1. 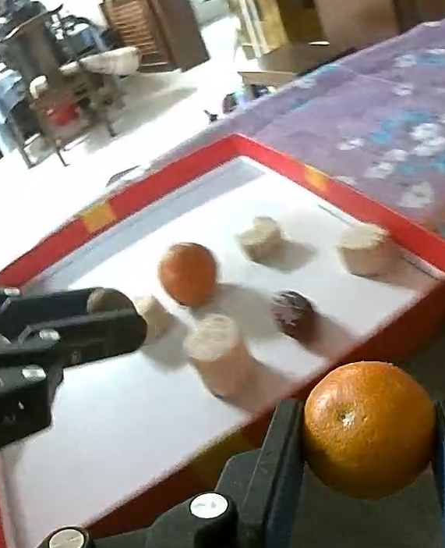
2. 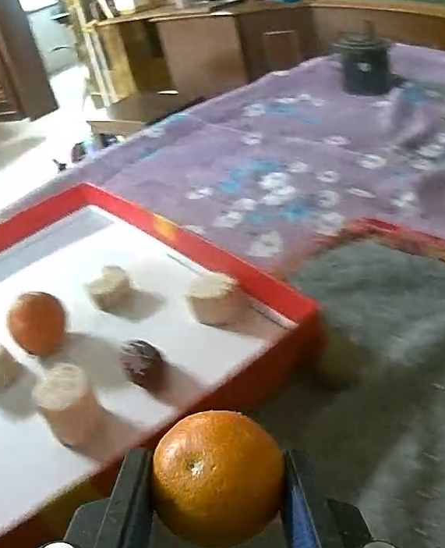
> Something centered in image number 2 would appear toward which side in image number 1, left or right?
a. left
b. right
b. right
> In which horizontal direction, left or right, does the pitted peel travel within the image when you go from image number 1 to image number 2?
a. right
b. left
b. left
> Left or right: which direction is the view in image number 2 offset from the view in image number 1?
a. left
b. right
b. right
